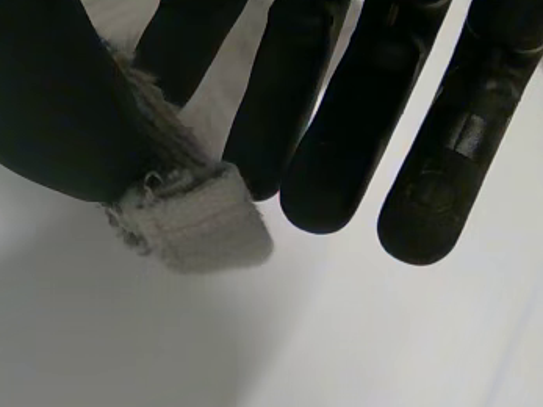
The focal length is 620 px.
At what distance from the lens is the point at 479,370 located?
32.2 cm

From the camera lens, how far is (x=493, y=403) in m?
0.32

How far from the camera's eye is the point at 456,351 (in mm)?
320

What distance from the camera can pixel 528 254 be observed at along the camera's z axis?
16.11 inches

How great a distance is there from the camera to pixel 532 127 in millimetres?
554
